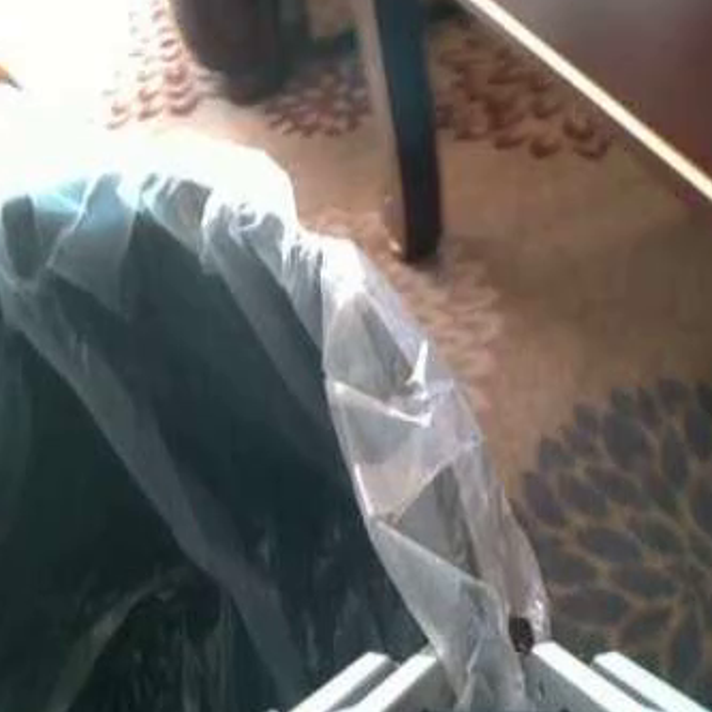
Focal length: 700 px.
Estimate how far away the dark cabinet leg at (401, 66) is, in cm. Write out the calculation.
Physical size ≈ 6.4 cm
Edge pixels: (365, 73), (425, 63)
Apparent size = √((425 - 365)² + (73 - 63)²) = 61 px
Depth = focal length · physical size / apparent size = 700 · 6.4 / 61 = 73.4 cm
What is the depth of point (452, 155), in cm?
98.5
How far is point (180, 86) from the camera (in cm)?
123.9
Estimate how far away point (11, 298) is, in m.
0.18
